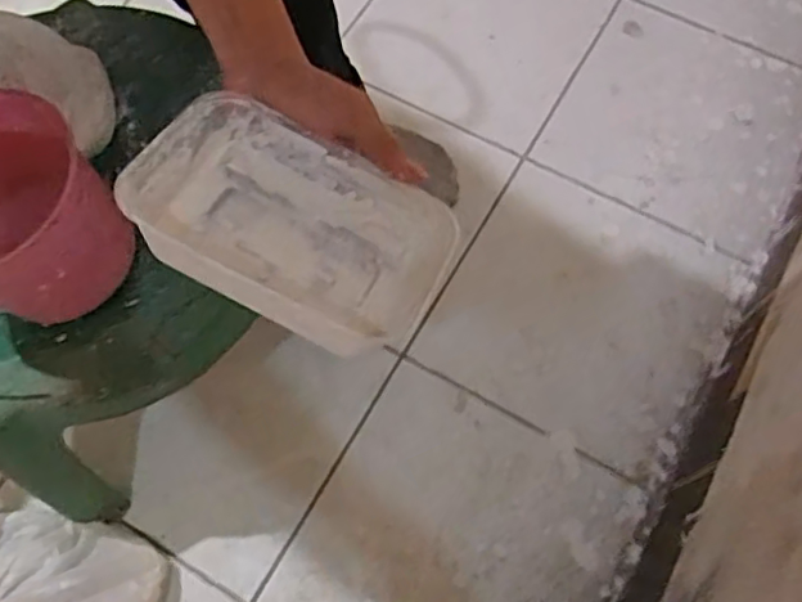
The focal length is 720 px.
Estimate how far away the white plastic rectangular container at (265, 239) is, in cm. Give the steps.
Edges: (145, 147), (431, 300)
True span ≈ 19.1 cm
Span in pixels = √((431 − 145)² + (300 − 147)²) = 324 px
Distance = focal length × true span / span in pixels = 720 × 19.1 / 324 = 42.4 cm
